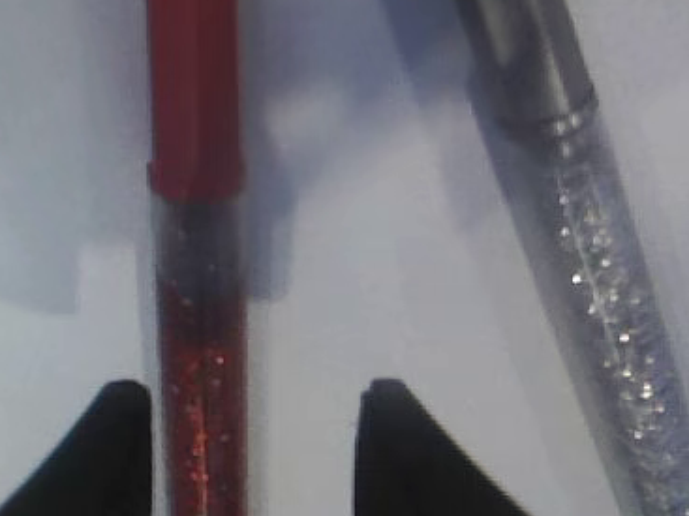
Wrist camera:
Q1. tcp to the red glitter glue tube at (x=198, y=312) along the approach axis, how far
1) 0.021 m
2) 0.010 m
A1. 1) 0.021 m

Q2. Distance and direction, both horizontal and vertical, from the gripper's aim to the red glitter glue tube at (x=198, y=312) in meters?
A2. Left by 0.008 m and up by 0.009 m

